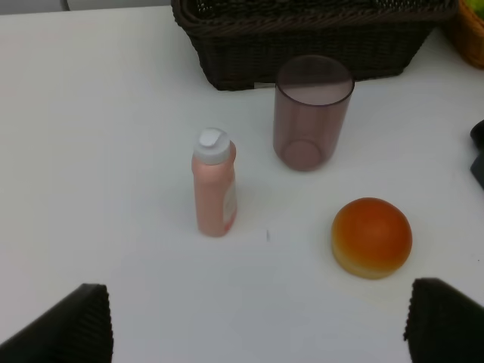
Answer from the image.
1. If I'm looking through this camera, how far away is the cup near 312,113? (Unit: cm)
about 38.4 centimeters
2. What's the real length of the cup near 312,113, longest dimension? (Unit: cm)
about 11.2 centimeters
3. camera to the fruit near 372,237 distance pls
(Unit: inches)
about 14.5 inches
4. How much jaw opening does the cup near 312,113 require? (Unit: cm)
about 6.4 centimeters
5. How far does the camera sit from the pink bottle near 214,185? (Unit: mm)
about 352 millimeters
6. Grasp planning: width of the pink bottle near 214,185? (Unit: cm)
about 3.3 centimeters
